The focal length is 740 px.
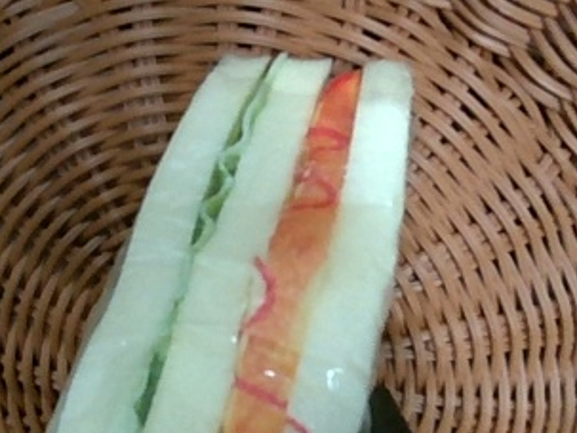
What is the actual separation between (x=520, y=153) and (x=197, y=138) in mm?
87

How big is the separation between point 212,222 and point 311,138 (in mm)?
28

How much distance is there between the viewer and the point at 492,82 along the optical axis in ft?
0.63

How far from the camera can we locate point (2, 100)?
0.19 meters

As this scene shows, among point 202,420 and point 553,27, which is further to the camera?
point 553,27

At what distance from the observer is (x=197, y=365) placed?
0.13 meters

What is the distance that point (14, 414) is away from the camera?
205 mm

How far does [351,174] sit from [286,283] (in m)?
0.03

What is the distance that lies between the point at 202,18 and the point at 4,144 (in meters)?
0.06

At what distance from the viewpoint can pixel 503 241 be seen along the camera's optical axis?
0.20 m

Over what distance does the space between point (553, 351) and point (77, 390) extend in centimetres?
13.1

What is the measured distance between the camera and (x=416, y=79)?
19.0 cm

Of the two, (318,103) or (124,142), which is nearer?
(318,103)

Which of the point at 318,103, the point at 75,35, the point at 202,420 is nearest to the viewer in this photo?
the point at 202,420

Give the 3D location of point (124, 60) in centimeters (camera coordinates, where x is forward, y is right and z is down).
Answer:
(18.3, -4.2, -4.0)

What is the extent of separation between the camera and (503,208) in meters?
0.20

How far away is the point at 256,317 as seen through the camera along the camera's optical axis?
133 mm

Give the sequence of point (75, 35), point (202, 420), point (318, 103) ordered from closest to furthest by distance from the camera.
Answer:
1. point (202, 420)
2. point (318, 103)
3. point (75, 35)

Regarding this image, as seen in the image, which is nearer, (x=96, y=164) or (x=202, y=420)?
(x=202, y=420)

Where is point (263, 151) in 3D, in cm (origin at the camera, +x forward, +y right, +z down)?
(15.4, -0.5, -1.4)

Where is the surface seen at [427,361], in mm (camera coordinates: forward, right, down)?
(207, 37, 38)

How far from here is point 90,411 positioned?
0.420 feet

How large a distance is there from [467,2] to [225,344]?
4.14 inches
